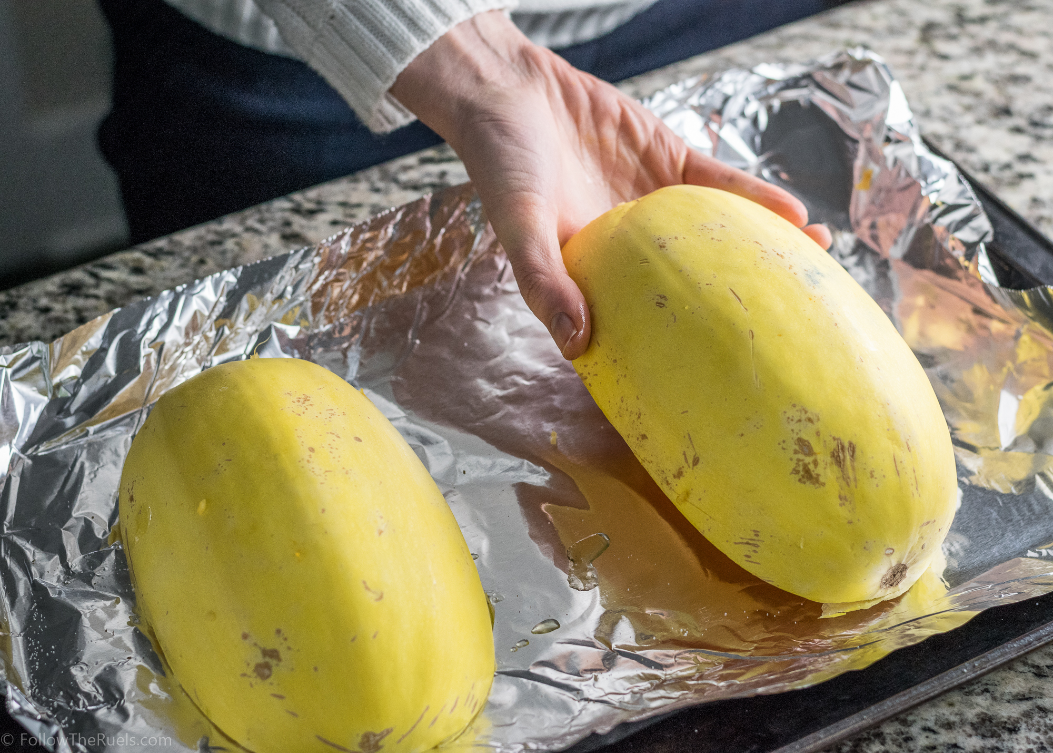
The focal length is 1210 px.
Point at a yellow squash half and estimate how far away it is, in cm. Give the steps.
Position in the image: (765, 394)
Edges: (614, 211), (914, 578)
Apparent span = √((914 - 614)² + (578 - 211)²) = 474 px
Physical span ≈ 19.0 cm
Depth = focal length × physical span / apparent span = 1210 × 19.0 / 474 = 48.5 cm
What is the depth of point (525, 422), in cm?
58.2
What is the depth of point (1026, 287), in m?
0.620
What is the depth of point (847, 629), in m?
0.491
